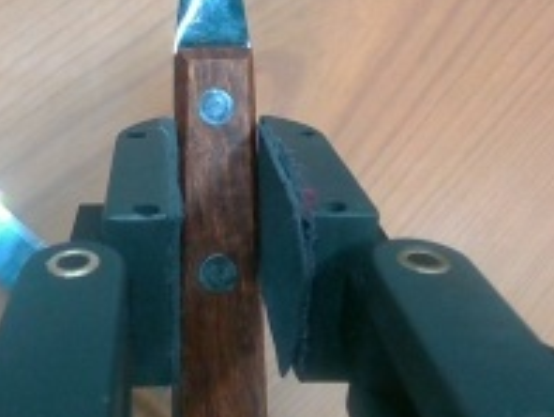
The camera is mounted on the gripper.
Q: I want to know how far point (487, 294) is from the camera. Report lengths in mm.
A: Roughly 75 millimetres.
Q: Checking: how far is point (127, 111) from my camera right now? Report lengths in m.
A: Roughly 0.184 metres.
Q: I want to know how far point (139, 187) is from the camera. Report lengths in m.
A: Roughly 0.089 metres.
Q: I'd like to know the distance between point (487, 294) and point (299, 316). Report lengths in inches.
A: Roughly 1.0 inches.
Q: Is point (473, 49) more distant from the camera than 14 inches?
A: No.
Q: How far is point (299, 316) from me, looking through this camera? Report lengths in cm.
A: Roughly 8.8 centimetres.
